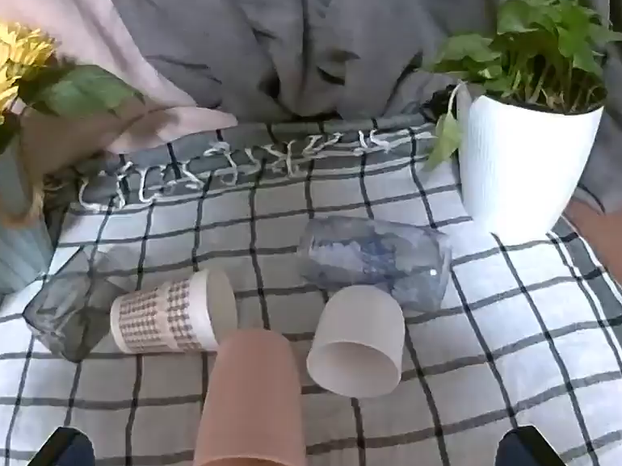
Which sits closer to the frame's right border: the houndstooth paper cup @ (195, 312) or the white cup @ (356, 355)?
the white cup
A graduated filter darkens the photo progressively toward its bottom edge. Which of the houndstooth paper cup @ (195, 312) or the pink cup @ (253, 428) gets darkened more?
the pink cup
Of the white cup @ (356, 355) and the houndstooth paper cup @ (195, 312), how many sit further left in the photo than the houndstooth paper cup @ (195, 312): none or one?
none
